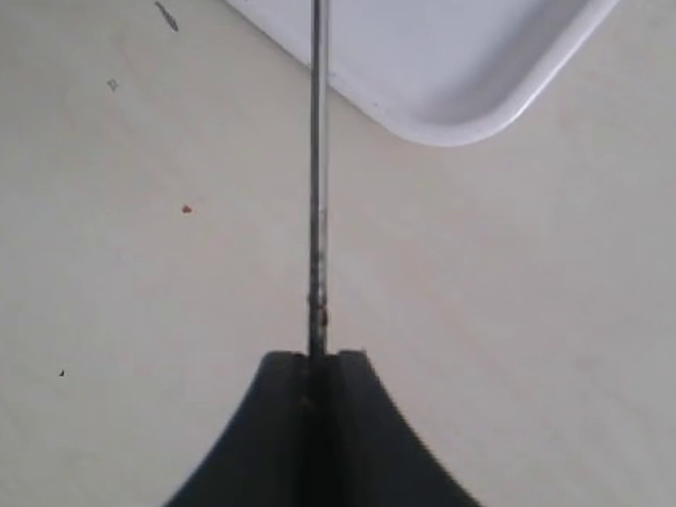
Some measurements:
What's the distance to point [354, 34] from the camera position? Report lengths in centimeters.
About 25 centimeters.
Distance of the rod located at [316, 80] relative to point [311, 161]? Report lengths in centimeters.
About 3 centimeters.
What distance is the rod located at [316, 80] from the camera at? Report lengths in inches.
About 10 inches.
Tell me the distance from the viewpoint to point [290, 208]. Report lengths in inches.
About 10 inches.
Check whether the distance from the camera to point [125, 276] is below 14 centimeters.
No.
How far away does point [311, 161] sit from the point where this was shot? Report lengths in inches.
About 10 inches.
